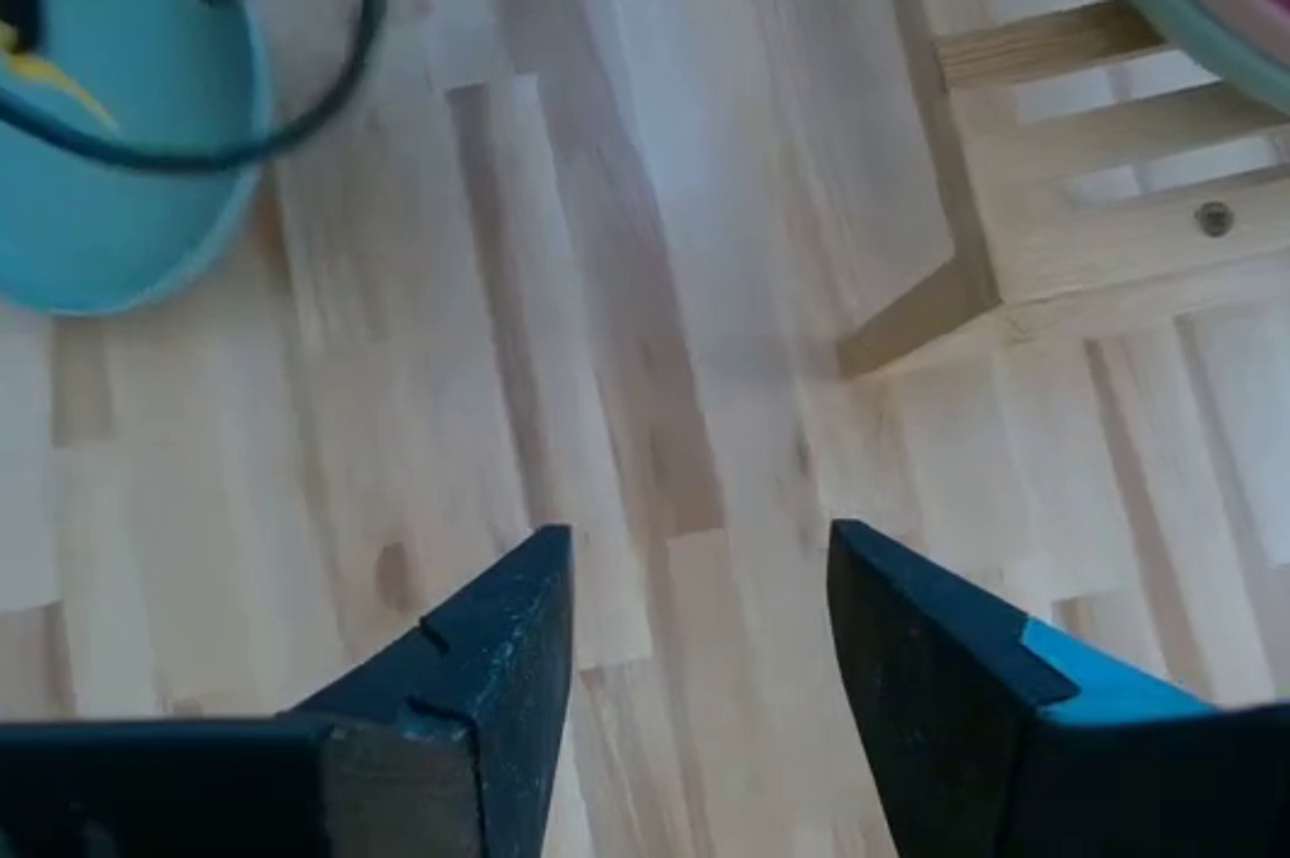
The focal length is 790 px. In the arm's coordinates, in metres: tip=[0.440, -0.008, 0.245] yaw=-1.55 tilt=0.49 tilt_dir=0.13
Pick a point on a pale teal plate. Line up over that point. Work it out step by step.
Pale teal plate: at (86, 238)
Going straight down, the gripper lands at: (684, 531)
Error right in the image ≈ -0.285 m
Error up in the image ≈ 0.136 m
Image right, in the arm's axes = (cos(yaw), sin(yaw)) = (cos(-1.55), sin(-1.55)) = (0.021, -1.000)
Image up, in the arm's axes = (-sin(yaw), cos(yaw)) = (1.000, 0.021)
Move = error right × image right + error up × image up = -0.285 × (0.021, -1.000) + 0.136 × (1.000, 0.021) = (0.130, 0.288) m
New position = tip + move = (0.440, -0.008) + (0.130, 0.288) = (0.570, 0.280) m
Distance to move = √(0.130² + 0.288²) = 0.316 m
Lined up before the move (within 0.02 m)? 0.316 ≥ 0.02, so no
